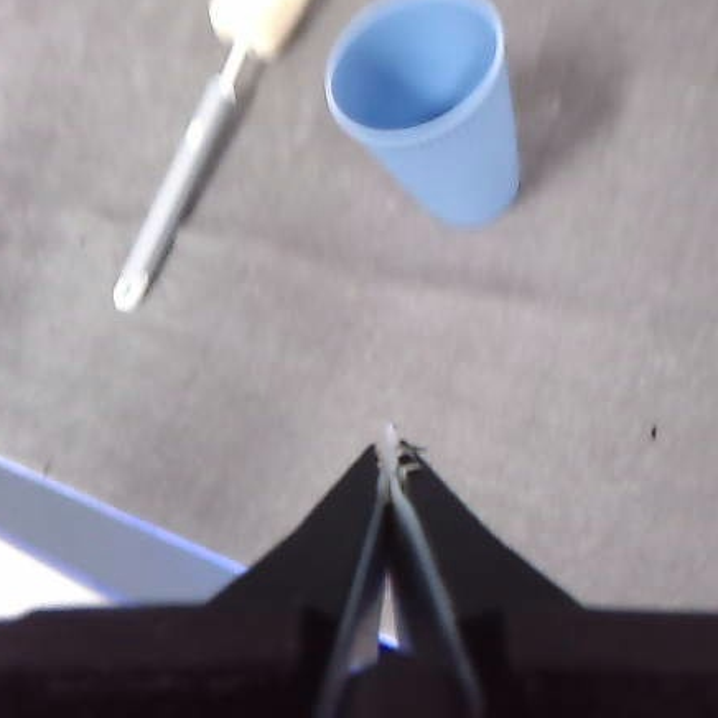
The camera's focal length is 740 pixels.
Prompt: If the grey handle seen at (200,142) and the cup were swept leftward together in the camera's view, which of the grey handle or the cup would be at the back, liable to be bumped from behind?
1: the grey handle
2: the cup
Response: 2

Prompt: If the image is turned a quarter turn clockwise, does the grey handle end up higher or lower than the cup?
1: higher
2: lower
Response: 1

